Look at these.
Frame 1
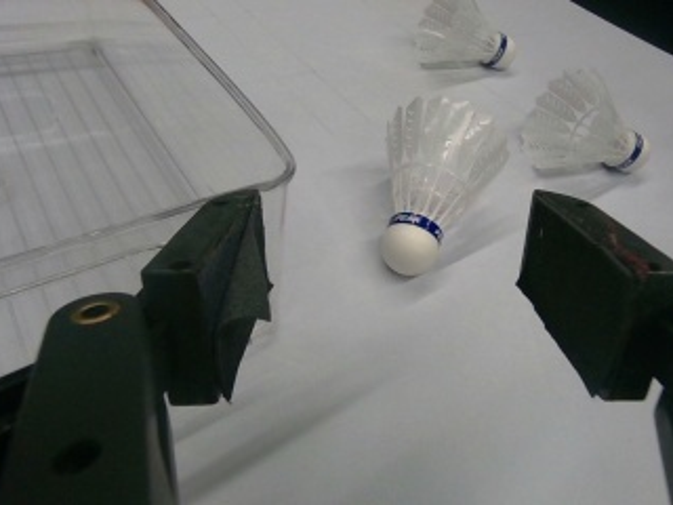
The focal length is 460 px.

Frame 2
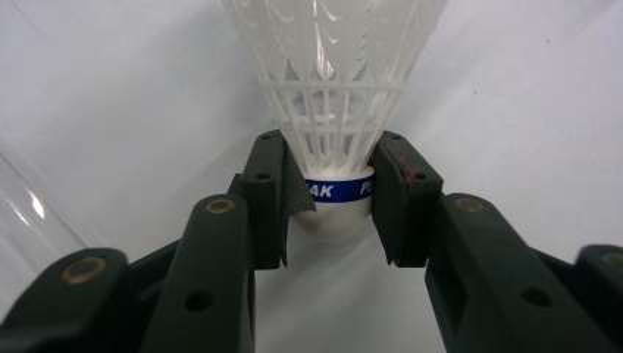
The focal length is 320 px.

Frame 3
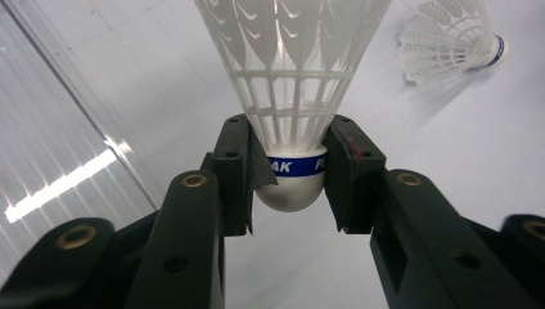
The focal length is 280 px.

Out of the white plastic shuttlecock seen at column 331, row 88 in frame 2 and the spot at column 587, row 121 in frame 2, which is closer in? the white plastic shuttlecock seen at column 331, row 88 in frame 2
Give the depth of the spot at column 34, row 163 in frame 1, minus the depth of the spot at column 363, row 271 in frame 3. 4.5 centimeters
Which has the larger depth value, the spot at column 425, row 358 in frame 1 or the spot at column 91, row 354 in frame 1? the spot at column 425, row 358 in frame 1
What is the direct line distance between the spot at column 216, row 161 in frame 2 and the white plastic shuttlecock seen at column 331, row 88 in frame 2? roughly 5.1 centimeters
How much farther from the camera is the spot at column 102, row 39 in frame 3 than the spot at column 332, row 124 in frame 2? 10.9 centimeters
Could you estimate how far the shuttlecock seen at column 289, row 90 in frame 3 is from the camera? roughly 8.4 centimeters
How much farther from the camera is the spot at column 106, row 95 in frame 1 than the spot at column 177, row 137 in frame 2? 16.7 centimeters
